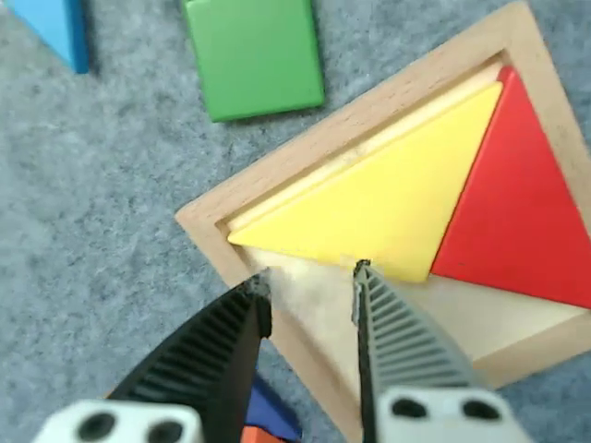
farther from camera: point [111, 360] or the yellow triangle at [378, 209]? Format: JSON
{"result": "point [111, 360]"}
farther from camera: point [474, 178] or point [324, 297]? Format: JSON
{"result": "point [324, 297]"}
i need the depth for the green square at [255, 54]
Give it in cm. Format: JSON
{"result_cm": 11.8}
How far away does the red triangle at [512, 203] sit from the point where this was shot (cm)? Format: JSON
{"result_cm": 12.9}
